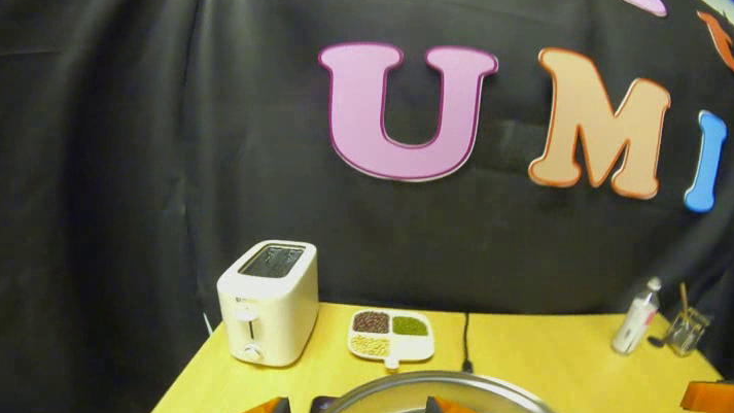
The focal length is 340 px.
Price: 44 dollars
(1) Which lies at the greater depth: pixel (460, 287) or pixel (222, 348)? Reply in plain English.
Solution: Of pixel (460, 287) and pixel (222, 348), the more distant from the viewpoint is pixel (460, 287).
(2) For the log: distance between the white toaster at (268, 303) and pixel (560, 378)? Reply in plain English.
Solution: As the crow flies, the white toaster at (268, 303) to pixel (560, 378) is 51.5 cm.
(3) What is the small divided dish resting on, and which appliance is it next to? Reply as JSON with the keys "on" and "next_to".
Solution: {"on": "yellow table", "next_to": "white toaster"}
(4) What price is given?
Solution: 44 dollars
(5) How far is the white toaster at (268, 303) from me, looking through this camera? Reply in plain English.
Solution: Judging by eye, the white toaster at (268, 303) is 41.9 cm from the camera.
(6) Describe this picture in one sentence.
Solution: A white toaster, a divided dish of beans or grains, a bottle and a glass holder sit on a yellow wooden table in front of a black curtain decorated with large colorful letters.
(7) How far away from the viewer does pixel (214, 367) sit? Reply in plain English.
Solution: The z-distance from the camera to pixel (214, 367) is 42.5 cm.
